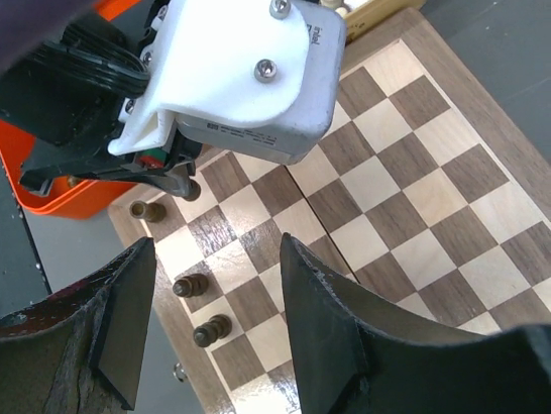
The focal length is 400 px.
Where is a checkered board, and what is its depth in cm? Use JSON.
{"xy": [404, 195], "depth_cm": 27.2}
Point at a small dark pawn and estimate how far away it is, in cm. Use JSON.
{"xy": [218, 328], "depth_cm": 26.8}
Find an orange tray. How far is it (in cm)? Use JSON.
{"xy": [83, 200], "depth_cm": 32.1}
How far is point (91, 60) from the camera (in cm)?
11.9
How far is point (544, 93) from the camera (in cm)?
28.1
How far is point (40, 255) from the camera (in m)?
0.369
